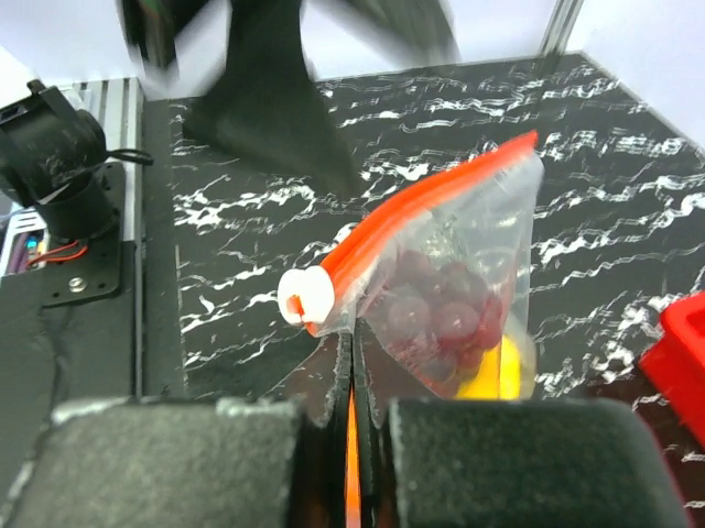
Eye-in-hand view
**Question:** How far off is the surface at x=156, y=281 from whoever took this picture, in cm? Roughly is fine.
**Answer:** 43 cm

**Question:** If you stretched a string from the surface at x=595, y=337 straight to the surface at x=161, y=150, how long would it be, in cm? Roughly is fine.
**Answer:** 54 cm

**Question:** Say the depth of the surface at x=420, y=289. In cm, please. Roughly is fine.
**Answer:** 18 cm

**Question:** Between the surface at x=639, y=402 and the surface at x=550, y=278, which is at greater depth?
**Answer:** The surface at x=550, y=278

**Question:** In this picture, how far from the camera is the surface at x=595, y=337, in cm? Roughly is fine.
**Answer:** 41 cm

**Question:** i need the depth for the surface at x=161, y=150
In cm, please. Roughly is fine.
**Answer:** 55 cm

**Question:** Guess how far the surface at x=31, y=281 is from the lens. In cm, please. Roughly is fine.
**Answer:** 42 cm

